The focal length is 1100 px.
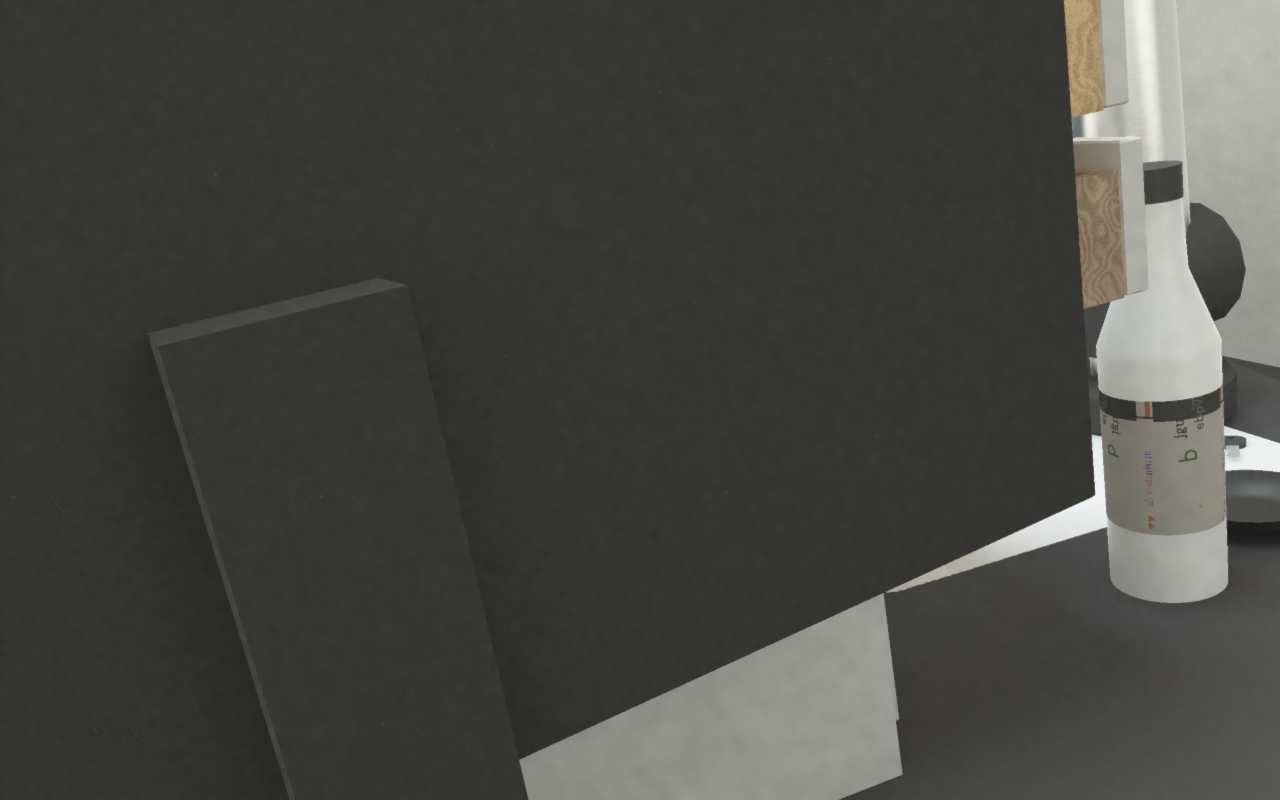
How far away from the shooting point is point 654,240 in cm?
31.2

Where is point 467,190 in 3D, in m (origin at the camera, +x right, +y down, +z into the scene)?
(-0.045, -0.054, 0.284)

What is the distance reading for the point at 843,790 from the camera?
1.593 feet

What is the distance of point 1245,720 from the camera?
489 mm

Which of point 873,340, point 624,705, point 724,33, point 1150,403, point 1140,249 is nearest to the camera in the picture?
point 724,33

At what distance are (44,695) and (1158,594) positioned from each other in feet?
1.774

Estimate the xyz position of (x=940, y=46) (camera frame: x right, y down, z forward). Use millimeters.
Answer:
(96, -113, 350)

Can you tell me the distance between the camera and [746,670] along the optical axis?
1.496 ft

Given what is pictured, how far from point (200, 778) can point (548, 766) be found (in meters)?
0.183

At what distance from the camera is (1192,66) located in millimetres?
3396

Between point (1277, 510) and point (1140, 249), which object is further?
point (1277, 510)

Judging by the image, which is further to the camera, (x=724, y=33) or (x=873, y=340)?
(x=873, y=340)

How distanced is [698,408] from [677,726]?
7.06 inches

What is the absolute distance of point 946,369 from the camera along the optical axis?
1.227 ft

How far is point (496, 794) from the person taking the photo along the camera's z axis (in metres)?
0.287

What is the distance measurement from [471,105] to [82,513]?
135 millimetres

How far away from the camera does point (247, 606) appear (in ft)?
0.814
